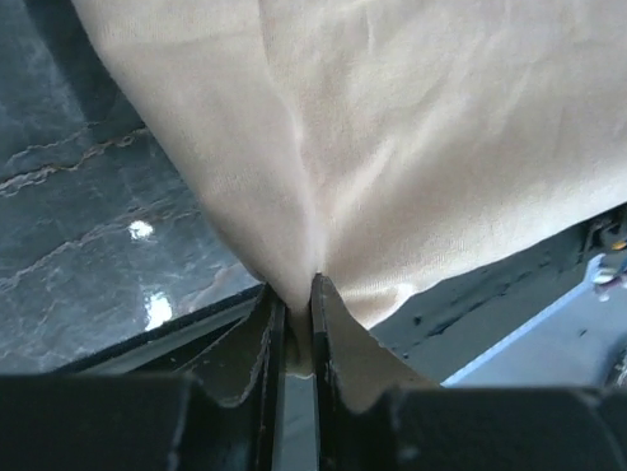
Operator: Which is the far one, the spot at pixel [241, 71] or the spot at pixel [586, 172]?
Robot: The spot at pixel [586, 172].
Operator: dist the spot at pixel [586, 172] to the spot at pixel [125, 51]? Roughly is fine.
Robot: 18 cm.
Operator: what is the distance from camera to the spot at pixel [609, 154] minus the distance to the spot at pixel [214, 71]
Roughly is fine.
Robot: 8 cm.
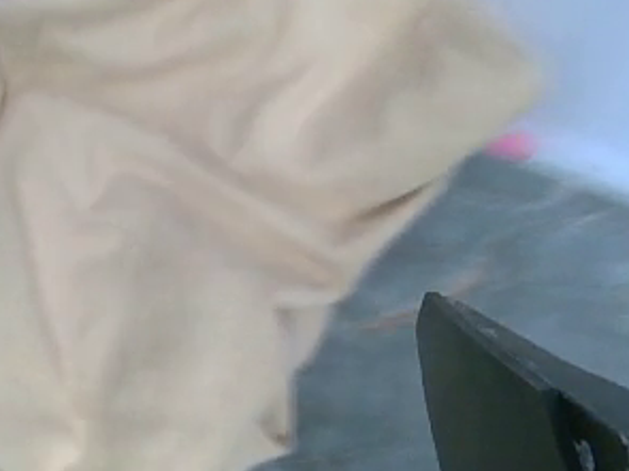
Operator: Which is the far one, the spot at pixel [3, 88] or the spot at pixel [551, 261]?
Robot: The spot at pixel [551, 261].
Operator: dist the spot at pixel [120, 391] to the spot at pixel [495, 444]? Roughly is fine.
Robot: 19 cm.
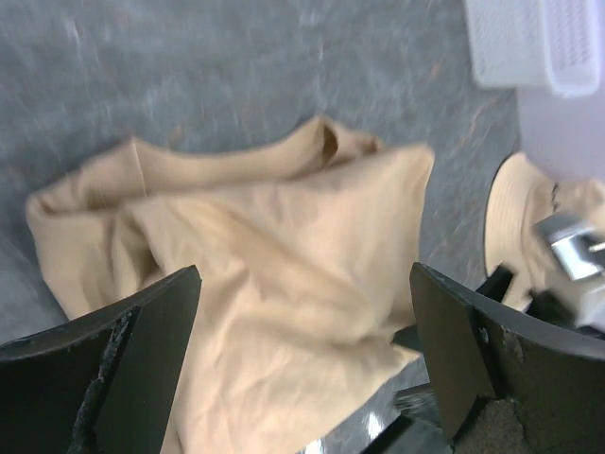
Operator: Which is the far one, the spot at pixel [107, 32] or the spot at pixel [332, 276]?
Robot: The spot at pixel [332, 276].
Operator: dist the spot at pixel [332, 276] to the spot at pixel [107, 32]? Roughly is fine.
Robot: 21 cm.
